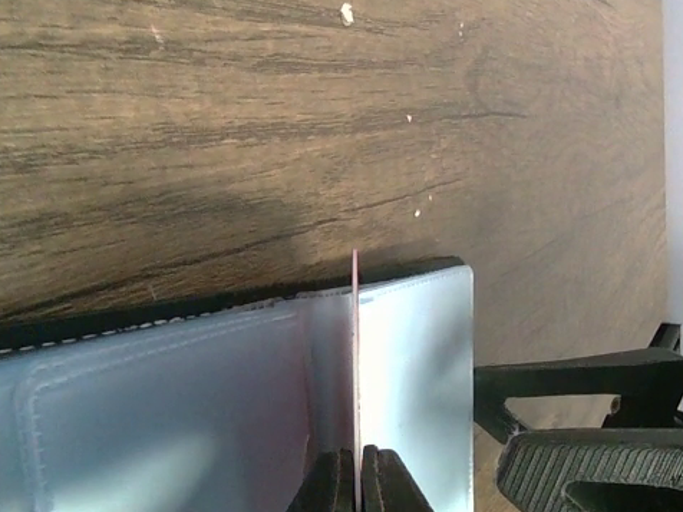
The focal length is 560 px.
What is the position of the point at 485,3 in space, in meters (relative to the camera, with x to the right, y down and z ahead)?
(0.052, -0.090, 0.203)

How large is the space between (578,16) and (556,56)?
0.046 meters

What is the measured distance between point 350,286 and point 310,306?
0.059 feet

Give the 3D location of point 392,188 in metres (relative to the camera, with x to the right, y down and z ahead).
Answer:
(0.014, -0.019, 0.157)

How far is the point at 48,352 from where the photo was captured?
0.243 feet

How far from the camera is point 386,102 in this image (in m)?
0.155

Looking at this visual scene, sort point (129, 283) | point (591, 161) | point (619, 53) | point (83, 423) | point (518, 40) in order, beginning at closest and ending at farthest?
1. point (83, 423)
2. point (129, 283)
3. point (518, 40)
4. point (591, 161)
5. point (619, 53)

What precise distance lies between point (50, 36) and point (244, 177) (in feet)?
0.137

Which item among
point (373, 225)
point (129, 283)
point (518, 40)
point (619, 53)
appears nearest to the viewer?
point (129, 283)

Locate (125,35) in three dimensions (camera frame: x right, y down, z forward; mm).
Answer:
(-36, -37, 96)

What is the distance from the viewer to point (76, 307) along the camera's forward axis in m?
0.089

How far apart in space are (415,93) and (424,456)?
4.05 inches

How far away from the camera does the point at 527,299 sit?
0.236 m

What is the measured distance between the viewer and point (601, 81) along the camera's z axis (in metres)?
0.323

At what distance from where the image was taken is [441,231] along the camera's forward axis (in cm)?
17.9

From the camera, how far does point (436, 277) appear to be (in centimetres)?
15.0

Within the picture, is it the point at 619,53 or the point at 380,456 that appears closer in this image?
the point at 380,456

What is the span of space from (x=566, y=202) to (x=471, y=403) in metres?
0.148

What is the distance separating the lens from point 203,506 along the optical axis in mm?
91

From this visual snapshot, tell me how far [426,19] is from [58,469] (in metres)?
0.154

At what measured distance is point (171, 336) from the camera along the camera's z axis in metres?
0.087

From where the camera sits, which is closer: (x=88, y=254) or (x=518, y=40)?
(x=88, y=254)

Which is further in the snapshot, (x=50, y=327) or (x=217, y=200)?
(x=217, y=200)
